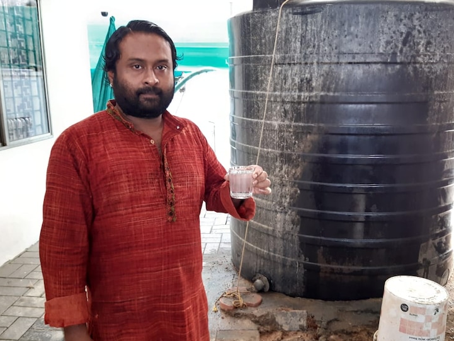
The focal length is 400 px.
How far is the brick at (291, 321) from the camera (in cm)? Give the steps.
Edge pixels: (275, 319), (307, 319)
True span ≈ 25.7 cm
Span in pixels = 307 - 275 = 32 px
Distance from the camera = focal length · true span / span in pixels = 400 · 25.7 / 32 = 321.2 cm
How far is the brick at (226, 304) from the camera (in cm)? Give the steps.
Edge pixels: (217, 302), (234, 302)
True span ≈ 14.0 cm
Span in pixels = 234 - 217 = 17 px
Distance from the camera = focal length · true span / span in pixels = 400 · 14.0 / 17 = 329.4 cm
